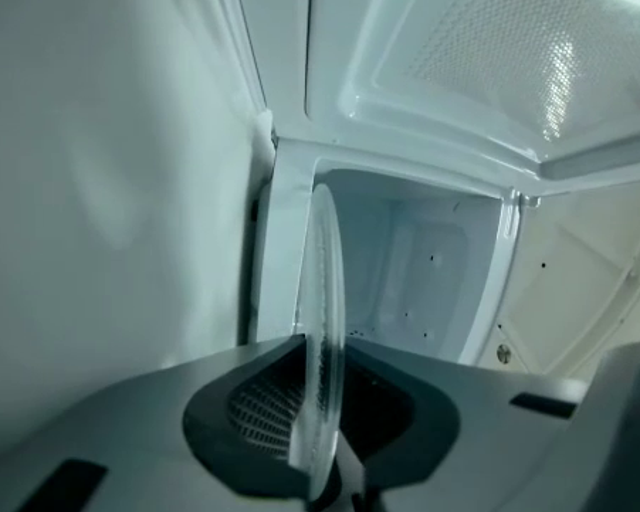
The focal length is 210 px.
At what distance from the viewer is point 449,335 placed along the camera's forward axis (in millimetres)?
213

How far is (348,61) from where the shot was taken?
0.058 meters

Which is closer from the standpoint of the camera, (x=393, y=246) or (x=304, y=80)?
(x=304, y=80)

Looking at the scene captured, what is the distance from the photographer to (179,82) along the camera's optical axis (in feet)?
0.162

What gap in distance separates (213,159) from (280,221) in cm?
6.3

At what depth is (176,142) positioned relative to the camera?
61mm

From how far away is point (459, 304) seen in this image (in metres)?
0.206

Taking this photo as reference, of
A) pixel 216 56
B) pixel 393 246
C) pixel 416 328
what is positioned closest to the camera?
pixel 216 56

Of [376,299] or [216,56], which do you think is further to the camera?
[376,299]

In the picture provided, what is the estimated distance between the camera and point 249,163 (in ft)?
0.467

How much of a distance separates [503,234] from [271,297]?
211 mm

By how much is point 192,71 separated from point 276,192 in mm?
92

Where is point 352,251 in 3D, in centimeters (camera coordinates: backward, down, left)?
(-41.6, -0.8, -6.4)

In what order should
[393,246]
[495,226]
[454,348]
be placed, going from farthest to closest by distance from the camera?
[393,246], [454,348], [495,226]

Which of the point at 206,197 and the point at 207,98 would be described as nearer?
the point at 207,98

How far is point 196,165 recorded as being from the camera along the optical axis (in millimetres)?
79

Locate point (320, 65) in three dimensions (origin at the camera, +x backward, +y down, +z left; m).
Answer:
(-0.061, -0.070, 0.000)

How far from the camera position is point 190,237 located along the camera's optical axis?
8.8 cm

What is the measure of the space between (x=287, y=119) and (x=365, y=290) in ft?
1.243

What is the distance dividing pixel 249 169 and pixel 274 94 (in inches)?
2.84

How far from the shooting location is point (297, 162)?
0.449 ft

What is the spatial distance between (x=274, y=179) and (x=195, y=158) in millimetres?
67

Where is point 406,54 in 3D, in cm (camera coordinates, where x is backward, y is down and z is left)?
(-5.6, -7.4, -3.3)
